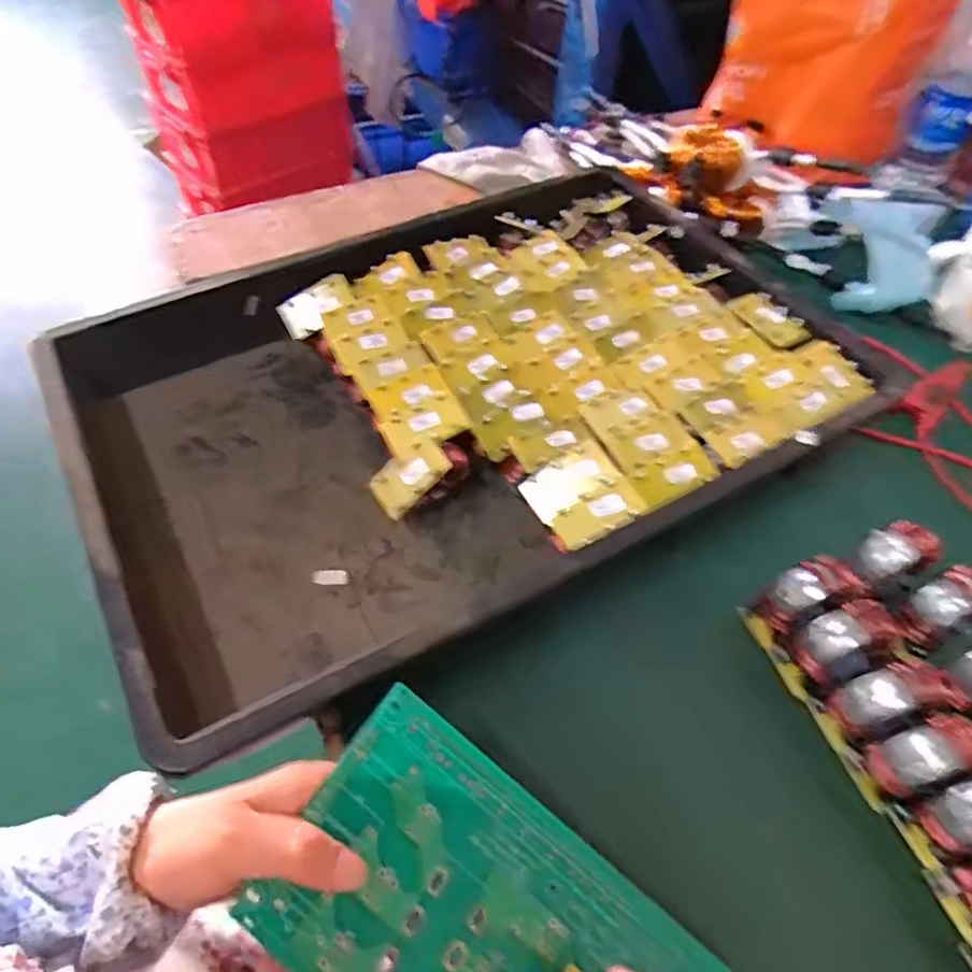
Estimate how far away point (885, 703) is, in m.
0.353
